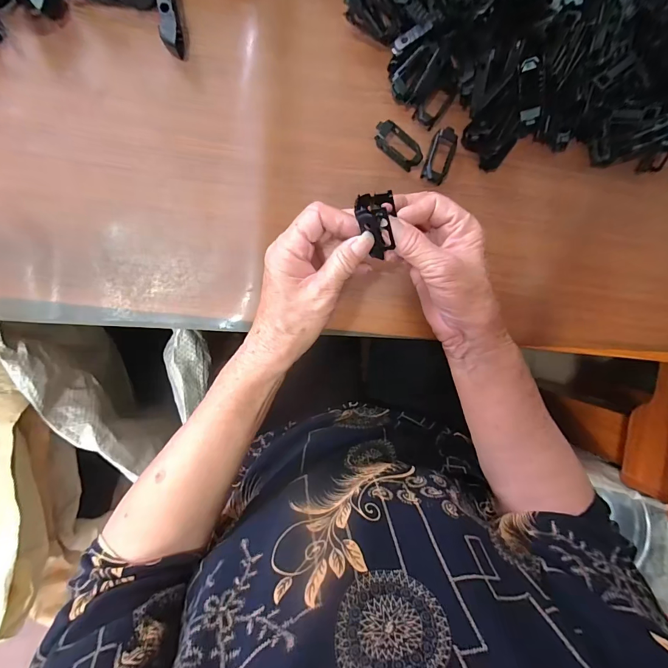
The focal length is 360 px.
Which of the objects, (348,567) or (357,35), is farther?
(357,35)

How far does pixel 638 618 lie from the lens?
21.1 cm

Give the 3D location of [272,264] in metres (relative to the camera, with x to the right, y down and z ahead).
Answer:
(-0.043, -0.048, 0.250)

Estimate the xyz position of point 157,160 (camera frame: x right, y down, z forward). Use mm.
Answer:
(-157, -155, 319)

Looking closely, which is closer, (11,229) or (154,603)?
(154,603)

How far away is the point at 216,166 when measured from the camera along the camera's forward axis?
325 millimetres

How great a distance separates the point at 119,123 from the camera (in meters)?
0.32

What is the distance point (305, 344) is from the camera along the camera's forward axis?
26.3 centimetres

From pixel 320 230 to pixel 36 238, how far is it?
0.854 feet

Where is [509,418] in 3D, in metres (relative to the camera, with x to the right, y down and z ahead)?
(0.142, 0.069, 0.290)

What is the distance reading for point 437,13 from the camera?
0.31 m

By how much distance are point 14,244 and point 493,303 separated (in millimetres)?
403

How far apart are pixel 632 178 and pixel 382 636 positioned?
48.0cm

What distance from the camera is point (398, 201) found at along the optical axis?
288 millimetres

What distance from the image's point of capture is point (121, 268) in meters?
0.32

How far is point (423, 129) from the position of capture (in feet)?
1.14

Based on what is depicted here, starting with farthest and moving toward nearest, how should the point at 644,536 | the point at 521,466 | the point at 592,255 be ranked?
the point at 644,536 > the point at 592,255 > the point at 521,466

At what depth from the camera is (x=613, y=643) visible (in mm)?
199

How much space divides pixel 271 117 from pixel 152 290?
0.19 m

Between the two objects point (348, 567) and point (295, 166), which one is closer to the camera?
point (348, 567)

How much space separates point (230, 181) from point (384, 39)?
0.19 meters

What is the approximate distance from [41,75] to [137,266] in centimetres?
17.5

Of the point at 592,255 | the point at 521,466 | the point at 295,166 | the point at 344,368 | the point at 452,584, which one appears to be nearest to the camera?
the point at 452,584
